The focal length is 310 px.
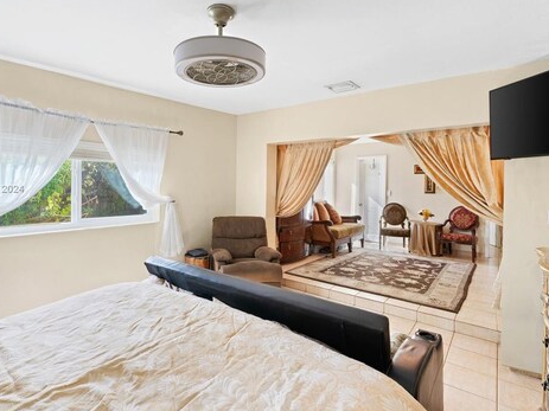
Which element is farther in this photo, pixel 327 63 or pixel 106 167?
pixel 106 167

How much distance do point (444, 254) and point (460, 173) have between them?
3.25 meters

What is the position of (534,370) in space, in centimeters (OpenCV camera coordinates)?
(198, 126, 260)

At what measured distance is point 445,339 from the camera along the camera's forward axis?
310 cm

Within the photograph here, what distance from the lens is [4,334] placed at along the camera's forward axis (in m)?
1.37

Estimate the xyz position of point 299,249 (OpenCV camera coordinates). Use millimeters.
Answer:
(379, 709, 5190)

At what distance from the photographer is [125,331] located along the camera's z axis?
4.73 feet

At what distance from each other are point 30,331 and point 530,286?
3.41 metres

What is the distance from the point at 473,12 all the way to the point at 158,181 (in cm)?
312

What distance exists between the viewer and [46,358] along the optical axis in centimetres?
121

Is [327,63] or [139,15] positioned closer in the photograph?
[139,15]

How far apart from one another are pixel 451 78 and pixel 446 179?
3.37ft

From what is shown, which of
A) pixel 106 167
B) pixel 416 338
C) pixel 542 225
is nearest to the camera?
pixel 416 338

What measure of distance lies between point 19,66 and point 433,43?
3331mm

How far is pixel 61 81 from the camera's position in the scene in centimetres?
266

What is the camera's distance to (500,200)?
10.3 ft

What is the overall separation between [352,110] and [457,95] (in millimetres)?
1001

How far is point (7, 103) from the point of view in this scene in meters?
2.30

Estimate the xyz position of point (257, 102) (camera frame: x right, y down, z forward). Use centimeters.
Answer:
(-23, -132, 380)

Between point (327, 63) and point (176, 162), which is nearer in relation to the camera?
point (327, 63)

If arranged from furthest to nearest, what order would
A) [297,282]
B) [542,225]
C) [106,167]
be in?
[297,282] > [106,167] > [542,225]

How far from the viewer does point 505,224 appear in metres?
2.73

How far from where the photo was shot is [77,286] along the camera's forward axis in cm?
288
